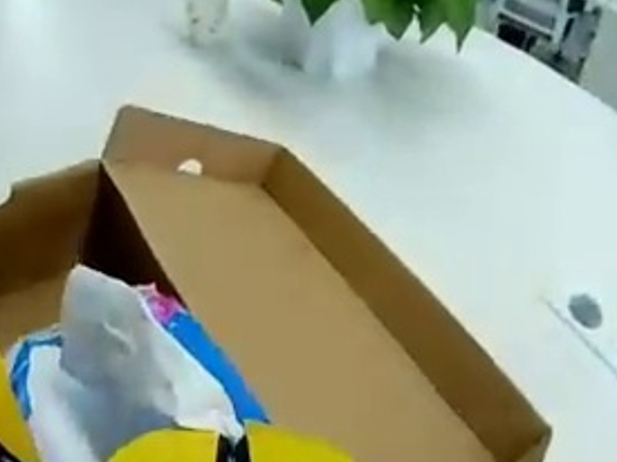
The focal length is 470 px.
spatial distance the cup seen at 207,10 to the point at 12,214 - 48.7cm
est. distance the point at 279,306 to the desk seen at 566,182 - 45.3cm
3D dist the box seen at 389,364 to the lid seen at 321,274 - 8.1cm
camera range gap the cup seen at 207,10 over the point at 142,128 - 33.4cm
deeper object, the lid seen at 321,274 vs the box seen at 389,364 - the lid
the point at 342,407 → the point at 553,279 length - 28.6cm
camera-to-desk seen at 566,182 distance - 54.0cm
sensor-to-point at 553,279 distance - 40.7cm
